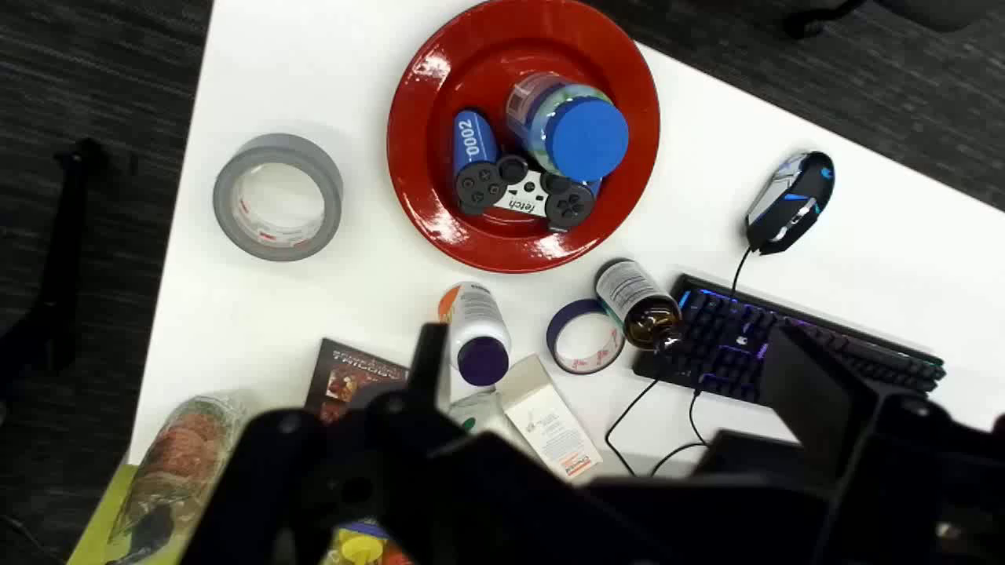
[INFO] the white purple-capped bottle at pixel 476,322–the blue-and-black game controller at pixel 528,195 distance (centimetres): 12.6
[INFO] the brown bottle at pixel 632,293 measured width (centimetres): 5.2
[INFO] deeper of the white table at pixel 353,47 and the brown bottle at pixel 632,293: brown bottle
